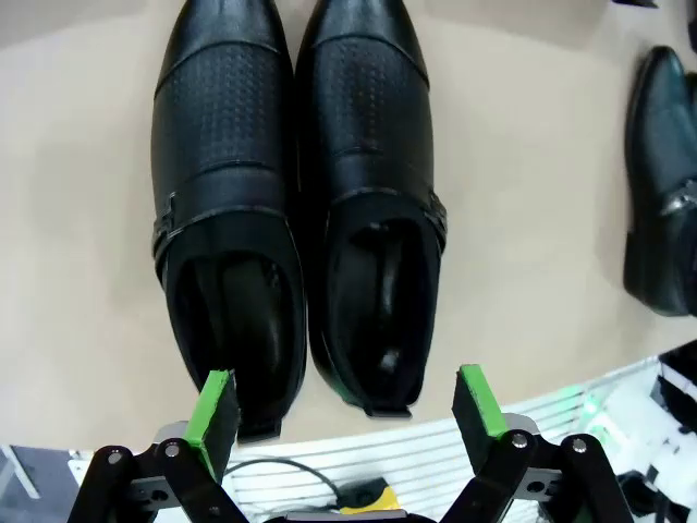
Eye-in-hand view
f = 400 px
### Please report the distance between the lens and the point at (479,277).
12.0 in.

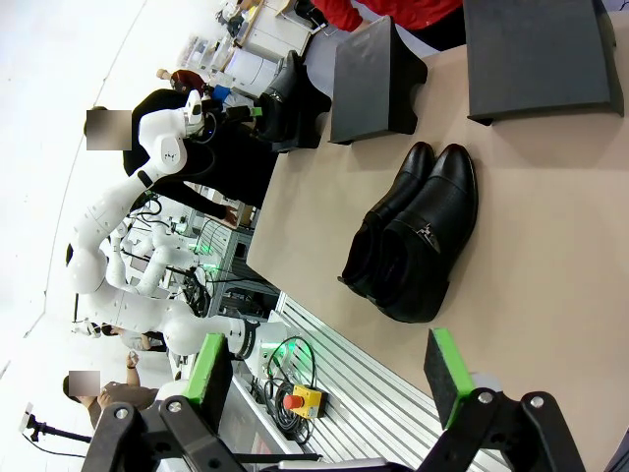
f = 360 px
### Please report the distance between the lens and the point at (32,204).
144.6 in.

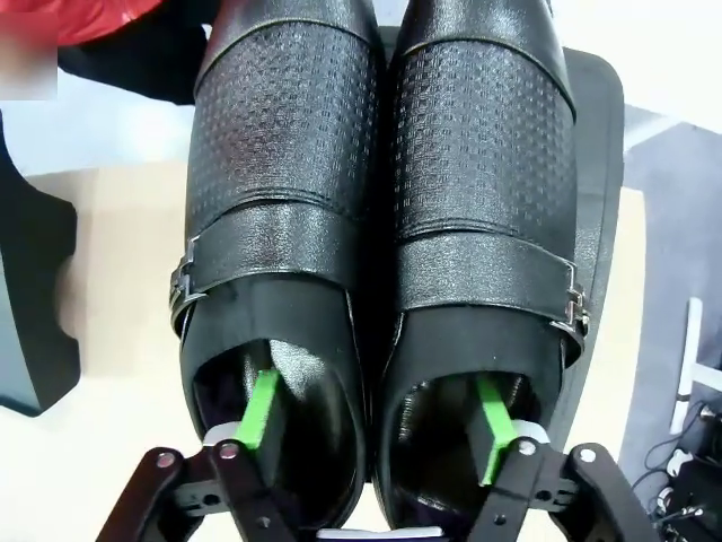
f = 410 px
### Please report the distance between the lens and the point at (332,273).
4.5 in.

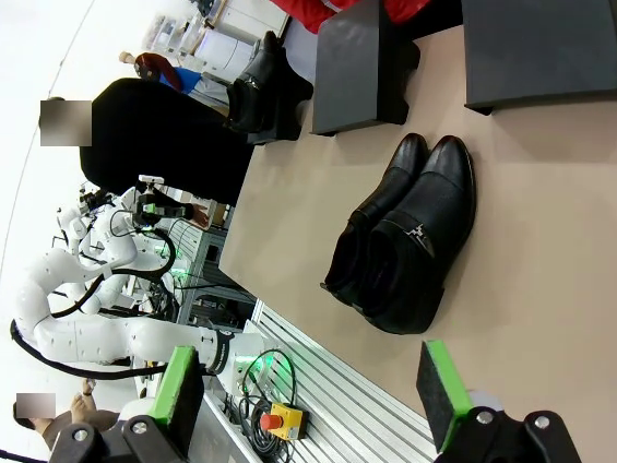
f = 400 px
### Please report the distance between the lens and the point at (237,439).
39.1 in.

